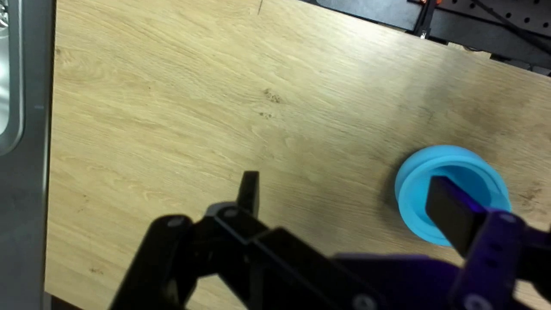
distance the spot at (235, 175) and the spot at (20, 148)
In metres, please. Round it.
0.41 m.
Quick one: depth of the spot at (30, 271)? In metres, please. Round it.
0.63 m.
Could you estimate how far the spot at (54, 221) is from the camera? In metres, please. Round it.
0.56 m.
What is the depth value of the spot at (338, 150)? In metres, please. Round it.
0.40 m.
